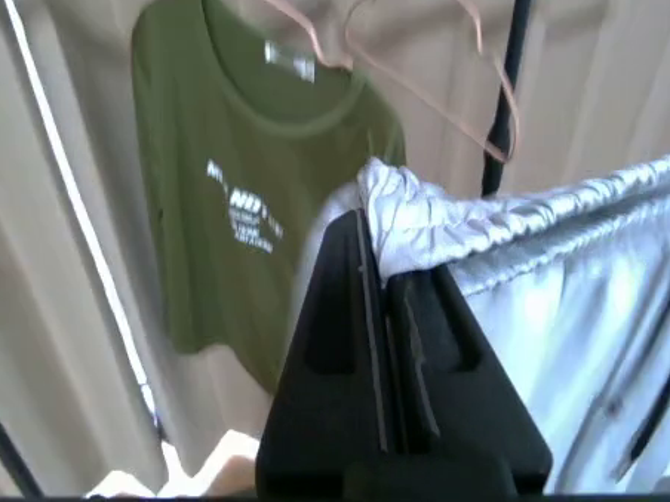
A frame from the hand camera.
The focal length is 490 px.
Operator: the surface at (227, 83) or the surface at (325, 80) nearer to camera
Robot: the surface at (325, 80)
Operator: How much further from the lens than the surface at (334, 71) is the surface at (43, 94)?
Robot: 17.4 cm
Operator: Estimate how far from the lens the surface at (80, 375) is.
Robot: 89.4 cm
